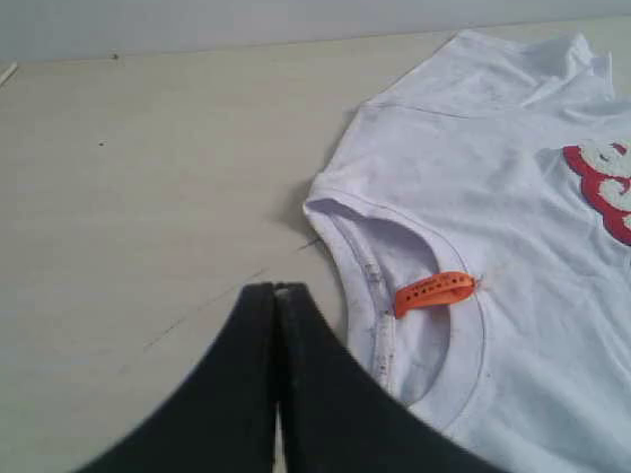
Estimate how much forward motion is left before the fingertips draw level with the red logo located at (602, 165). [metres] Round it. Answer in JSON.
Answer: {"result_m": 0.29}
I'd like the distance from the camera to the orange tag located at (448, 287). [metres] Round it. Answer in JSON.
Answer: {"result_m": 0.32}
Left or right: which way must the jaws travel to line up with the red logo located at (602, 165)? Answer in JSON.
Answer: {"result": "right"}
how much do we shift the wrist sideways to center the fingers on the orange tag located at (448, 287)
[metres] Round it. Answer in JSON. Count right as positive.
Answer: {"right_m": 0.10}
